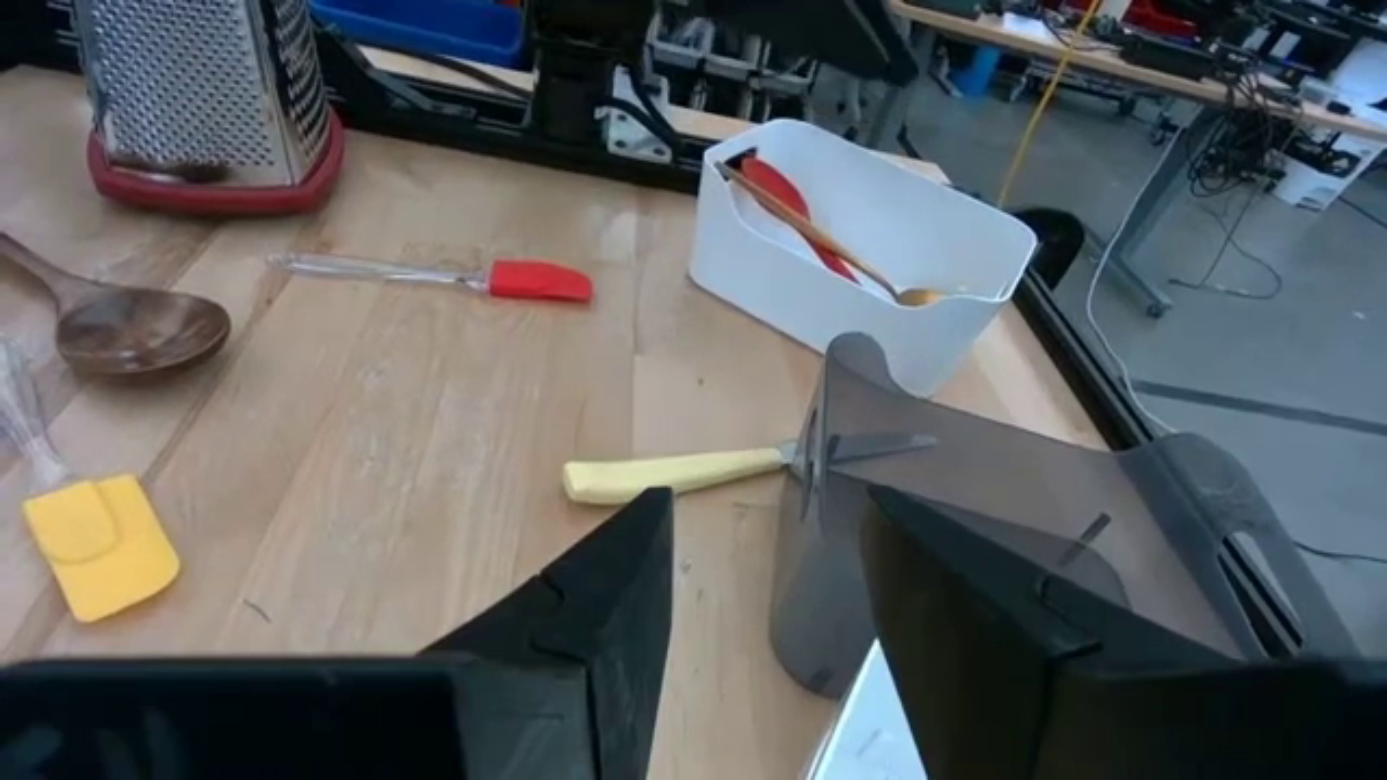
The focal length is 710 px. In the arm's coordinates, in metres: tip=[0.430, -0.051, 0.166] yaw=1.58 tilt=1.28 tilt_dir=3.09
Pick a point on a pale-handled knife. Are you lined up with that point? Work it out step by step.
Pale-handled knife: at (599, 484)
Spot straight below the gripper: below the picture
Gap right in the picture ≈ -0.023 m
Gap up in the picture ≈ 0.143 m
Picture right, in the arm's axes = (cos(yaw), sin(yaw)) = (cos(1.58), sin(1.58)) = (-0.009, 1.000)
Picture up, in the arm's axes = (-sin(yaw), cos(yaw)) = (-1.000, -0.009)
Move = gap right × picture right + gap up × picture up = -0.023 × (-0.009, 1.000) + 0.143 × (-1.000, -0.009) = (-0.143, -0.024) m
Target = tip + move = (0.430, -0.051) + (-0.143, -0.024) = (0.287, -0.075) m
Distance to move = √((-0.143)² + (-0.024)²) = 0.145 m
Lined up (within 0.02 m)? 0.145 ≥ 0.02, so no
